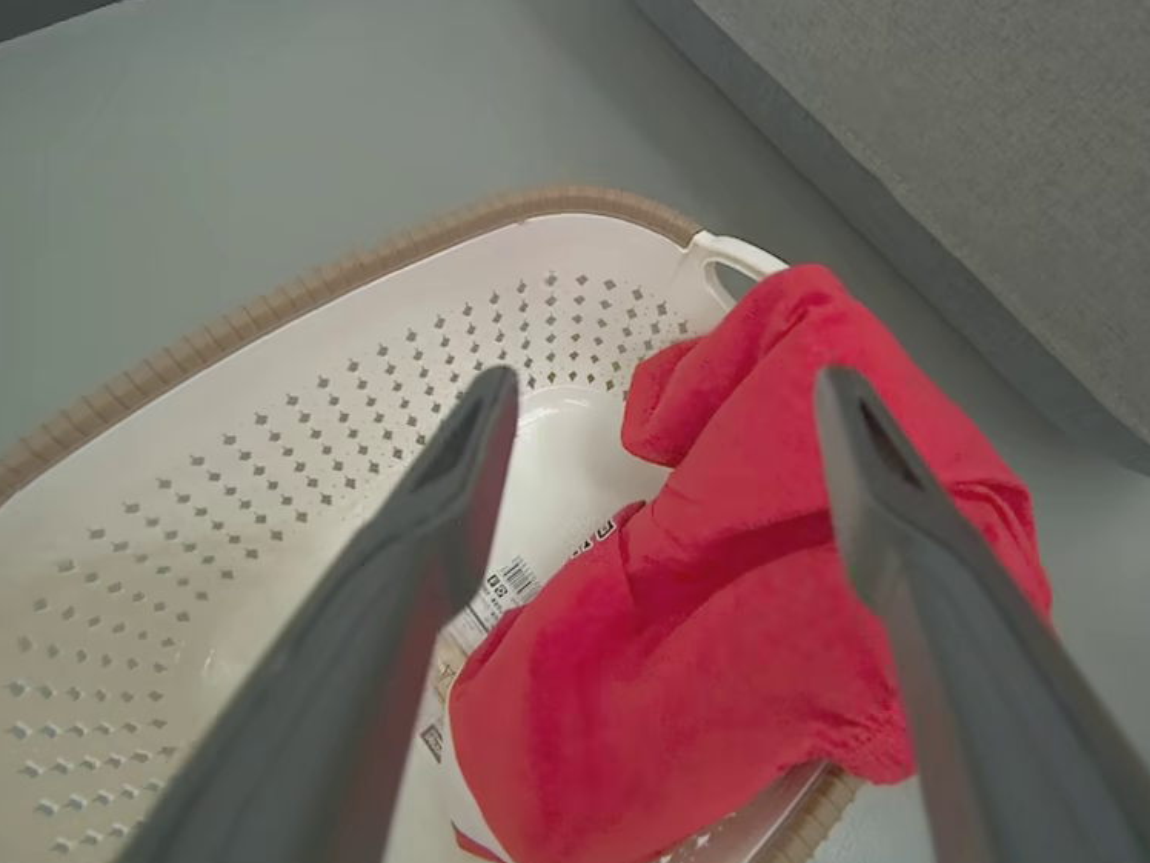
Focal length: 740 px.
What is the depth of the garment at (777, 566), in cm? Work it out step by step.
Physical span ≈ 23.4 cm
Opposite edges: (491, 828), (953, 407)
Apparent span = √((953 - 491)² + (828 - 407)²) = 625 px
Depth = focal length · physical span / apparent span = 740 · 23.4 / 625 = 27.7 cm
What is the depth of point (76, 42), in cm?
43.3
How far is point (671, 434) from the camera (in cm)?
31.3
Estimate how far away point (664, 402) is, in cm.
31.3
